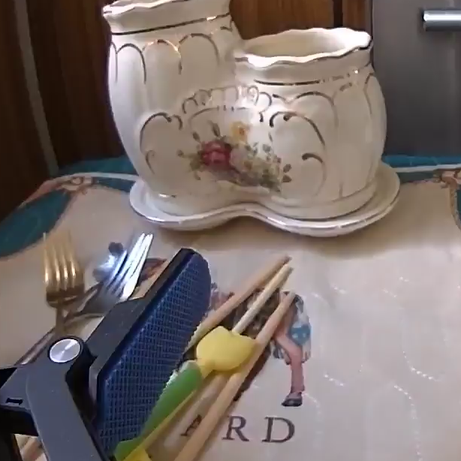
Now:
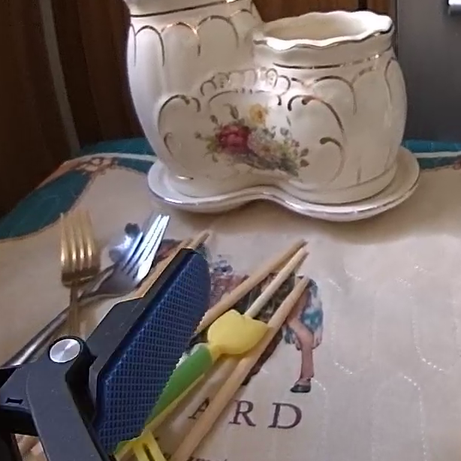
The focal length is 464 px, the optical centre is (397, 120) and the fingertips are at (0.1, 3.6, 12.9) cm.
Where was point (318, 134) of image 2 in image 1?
[300, 150]
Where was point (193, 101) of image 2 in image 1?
[175, 119]
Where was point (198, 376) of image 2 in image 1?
[189, 393]
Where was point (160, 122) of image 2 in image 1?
[142, 140]
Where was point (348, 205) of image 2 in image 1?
[331, 220]
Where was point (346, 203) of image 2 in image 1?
[329, 218]
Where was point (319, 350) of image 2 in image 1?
[308, 363]
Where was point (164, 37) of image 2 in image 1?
[145, 54]
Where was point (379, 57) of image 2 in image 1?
[359, 73]
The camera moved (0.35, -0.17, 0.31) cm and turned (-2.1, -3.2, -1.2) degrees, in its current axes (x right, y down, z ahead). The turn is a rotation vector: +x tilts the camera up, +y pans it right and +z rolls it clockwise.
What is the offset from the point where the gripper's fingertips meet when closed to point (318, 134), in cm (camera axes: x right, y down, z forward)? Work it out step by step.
In image 1: (300, 150)
Lens distortion: small
With the camera's turn undone = (300, 150) rotated by (2.1, 3.2, 1.2) degrees = (326, 131)
Parallax in x = 326 - 318 = 8 px, too small to triangulate
Depth ≈ 23.9 cm
Right of the camera = (x - centre x) × depth / focal length = (318 - 397) × 23.9 / 464 = -4.1 cm
Down from the camera = (y - centre y) × depth / focal length = (134 - 120) × 23.9 / 464 = 0.7 cm
Offset = (right, down, depth) - fingertips = (-4.1, 0.7, 23.9) - (0.1, 3.6, 12.9) = (-4.2, -2.9, 11.0) cm
Between the fingers? no
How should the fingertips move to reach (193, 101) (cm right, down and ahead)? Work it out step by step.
In image 1: (175, 119)
Lens distortion: too large to triangulate
Depth ≈ 23.8 cm
Right of the camera ≈ -11.3 cm
Down from the camera ≈ -1.1 cm
Offset = (right, down, depth) - fingertips = (-11.3, -1.1, 23.8) - (0.1, 3.6, 12.9) = (-11.4, -4.7, 10.9) cm
Between the fingers? no
